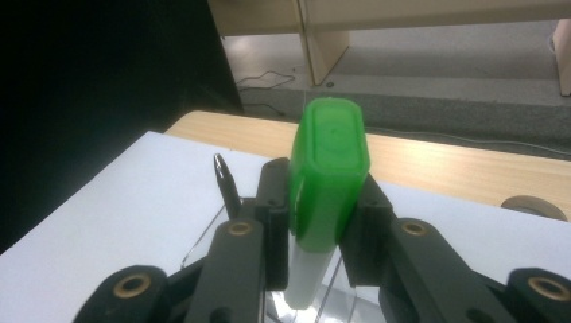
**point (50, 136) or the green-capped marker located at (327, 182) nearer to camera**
The green-capped marker located at (327, 182) is closer.

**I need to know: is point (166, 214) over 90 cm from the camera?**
No.

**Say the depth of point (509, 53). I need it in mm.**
The depth is 1616 mm.

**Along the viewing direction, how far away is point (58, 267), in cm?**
It's about 33.8 cm away.

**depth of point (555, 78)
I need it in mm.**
Roughly 1378 mm from the viewpoint.

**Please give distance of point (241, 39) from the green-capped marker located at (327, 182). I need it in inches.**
I get 116.6 in.

